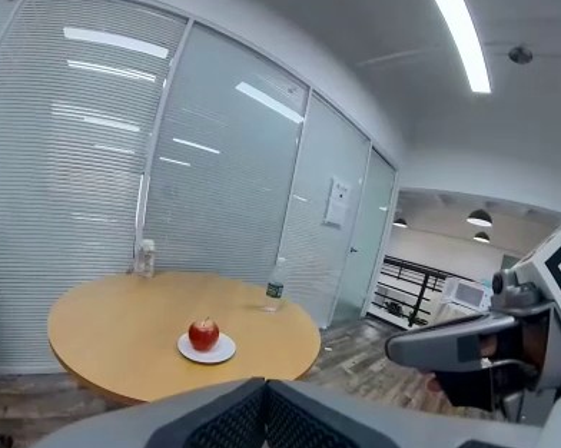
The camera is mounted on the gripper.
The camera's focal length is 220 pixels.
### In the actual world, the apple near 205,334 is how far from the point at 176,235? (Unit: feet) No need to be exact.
~3 ft

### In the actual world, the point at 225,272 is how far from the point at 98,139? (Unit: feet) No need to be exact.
~4 ft

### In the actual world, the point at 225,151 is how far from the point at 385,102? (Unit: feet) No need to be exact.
~9 ft

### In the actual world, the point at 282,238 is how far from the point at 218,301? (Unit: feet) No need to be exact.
~4 ft

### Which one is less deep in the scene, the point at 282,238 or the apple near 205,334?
The apple near 205,334

